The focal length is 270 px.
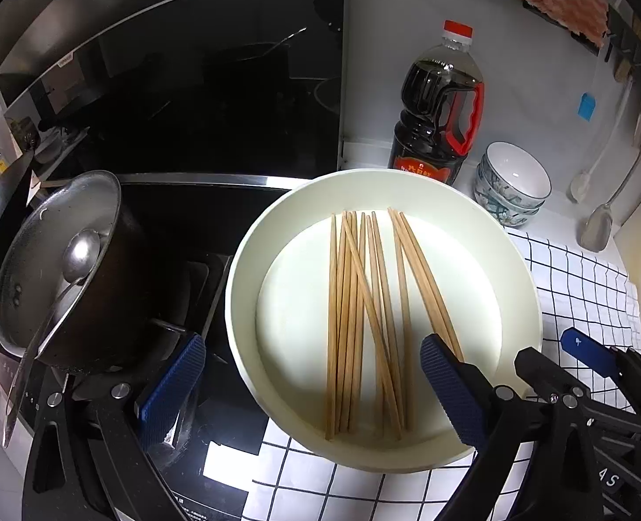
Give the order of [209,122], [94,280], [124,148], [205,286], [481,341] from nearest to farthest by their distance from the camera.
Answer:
[94,280]
[481,341]
[205,286]
[209,122]
[124,148]

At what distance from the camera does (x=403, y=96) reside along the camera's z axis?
25.3 centimetres

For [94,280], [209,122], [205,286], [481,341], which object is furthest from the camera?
[209,122]

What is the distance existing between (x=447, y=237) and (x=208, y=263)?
29.0cm

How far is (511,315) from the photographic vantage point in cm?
22.8

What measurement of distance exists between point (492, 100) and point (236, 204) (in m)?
0.41

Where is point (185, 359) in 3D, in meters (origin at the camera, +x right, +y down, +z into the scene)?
(-0.049, 0.036, 0.085)

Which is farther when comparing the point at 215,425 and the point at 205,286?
the point at 205,286

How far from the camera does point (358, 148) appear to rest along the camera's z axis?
1.299 ft

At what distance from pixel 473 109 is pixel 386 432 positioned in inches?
12.90

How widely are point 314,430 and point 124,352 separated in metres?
0.18

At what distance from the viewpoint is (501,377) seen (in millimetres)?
199

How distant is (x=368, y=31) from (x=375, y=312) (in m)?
0.34

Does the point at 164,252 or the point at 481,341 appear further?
the point at 164,252

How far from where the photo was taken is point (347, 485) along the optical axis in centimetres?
17.7

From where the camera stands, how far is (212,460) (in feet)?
0.59

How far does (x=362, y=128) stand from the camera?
378 mm

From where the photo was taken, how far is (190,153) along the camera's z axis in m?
0.36

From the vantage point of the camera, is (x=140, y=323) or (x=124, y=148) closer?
(x=140, y=323)

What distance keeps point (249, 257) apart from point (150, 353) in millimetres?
135

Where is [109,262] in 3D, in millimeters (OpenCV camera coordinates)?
(-144, 1, 142)

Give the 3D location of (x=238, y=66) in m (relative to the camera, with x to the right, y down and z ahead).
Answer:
(-0.093, -0.224, 0.243)

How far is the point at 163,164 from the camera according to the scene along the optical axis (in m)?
0.39
